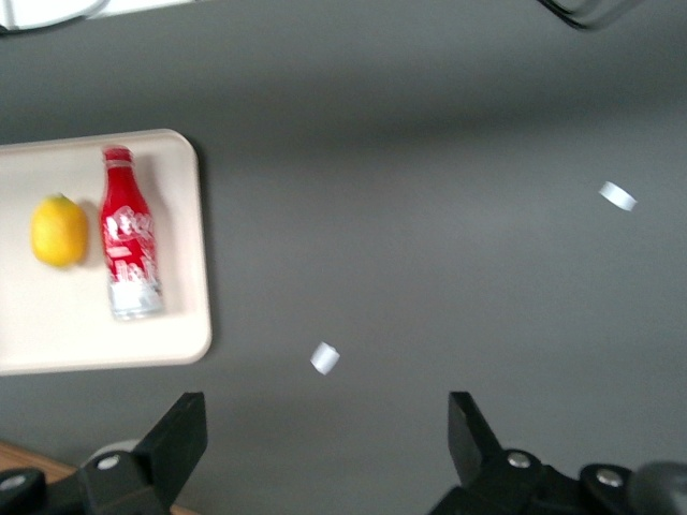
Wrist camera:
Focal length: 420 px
<question>I'm trying to tell which is farther from the camera, the surface at (454, 433) or the surface at (609, 37).</question>
<answer>the surface at (609, 37)</answer>
<question>I'm trying to tell which is farther from the camera, the surface at (141, 489) or the surface at (642, 82).</question>
<answer>the surface at (642, 82)</answer>
<question>Let me know the depth of the surface at (472, 305). Measure in cm. Round it. Don't use digits.</question>
<answer>forty-seven centimetres</answer>
<question>Quick one: depth of the surface at (391, 499)? Measure in cm. Round it. Don't use digits.</question>
<answer>forty-seven centimetres</answer>
